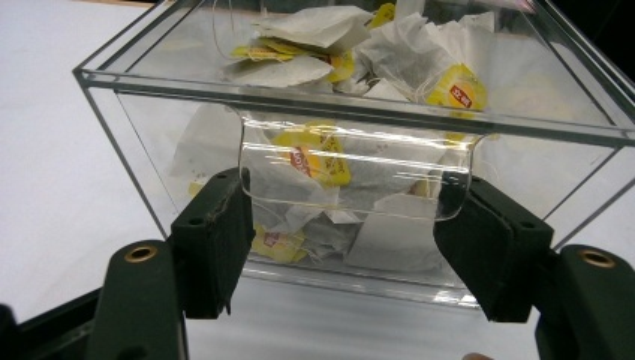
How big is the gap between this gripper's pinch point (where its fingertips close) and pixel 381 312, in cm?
7.5

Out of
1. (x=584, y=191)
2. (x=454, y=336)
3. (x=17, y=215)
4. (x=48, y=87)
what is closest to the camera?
(x=584, y=191)

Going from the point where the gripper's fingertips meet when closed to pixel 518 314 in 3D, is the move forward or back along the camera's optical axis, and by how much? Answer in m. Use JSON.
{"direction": "back", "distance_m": 0.035}

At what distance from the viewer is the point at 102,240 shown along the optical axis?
175mm

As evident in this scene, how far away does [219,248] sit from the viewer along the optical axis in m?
0.075

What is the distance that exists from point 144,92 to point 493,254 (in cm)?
9.9

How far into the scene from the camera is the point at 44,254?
169 millimetres

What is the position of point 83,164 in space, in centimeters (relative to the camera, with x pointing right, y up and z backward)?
(-15.3, 1.1, -21.1)

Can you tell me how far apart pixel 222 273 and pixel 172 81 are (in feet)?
0.169

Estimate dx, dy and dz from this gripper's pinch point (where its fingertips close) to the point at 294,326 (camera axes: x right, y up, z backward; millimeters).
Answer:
(-19, -60, -39)

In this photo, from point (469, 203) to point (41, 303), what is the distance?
0.190 meters

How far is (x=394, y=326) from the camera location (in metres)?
0.153

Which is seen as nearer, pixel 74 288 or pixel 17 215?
pixel 74 288

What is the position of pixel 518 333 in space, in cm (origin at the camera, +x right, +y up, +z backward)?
(9.6, -7.2, -15.3)

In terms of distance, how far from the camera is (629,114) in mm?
87

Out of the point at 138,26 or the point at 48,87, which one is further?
the point at 48,87

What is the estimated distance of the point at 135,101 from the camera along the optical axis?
94mm

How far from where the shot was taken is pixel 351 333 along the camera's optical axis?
0.150 m

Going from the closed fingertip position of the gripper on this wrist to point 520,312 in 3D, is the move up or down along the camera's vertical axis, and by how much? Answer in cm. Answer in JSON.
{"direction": "down", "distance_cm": 2.3}

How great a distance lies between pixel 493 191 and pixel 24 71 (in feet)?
1.218

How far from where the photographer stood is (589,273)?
61 millimetres

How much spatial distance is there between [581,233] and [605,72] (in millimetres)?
133

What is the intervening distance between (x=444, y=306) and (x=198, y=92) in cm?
14.9

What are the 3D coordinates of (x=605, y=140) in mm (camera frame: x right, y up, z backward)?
(72, 10, -80)

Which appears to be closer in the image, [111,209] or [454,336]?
[454,336]

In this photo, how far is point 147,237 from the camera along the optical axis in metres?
0.178

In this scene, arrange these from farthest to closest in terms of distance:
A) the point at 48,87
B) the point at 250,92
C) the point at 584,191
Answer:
the point at 48,87
the point at 584,191
the point at 250,92
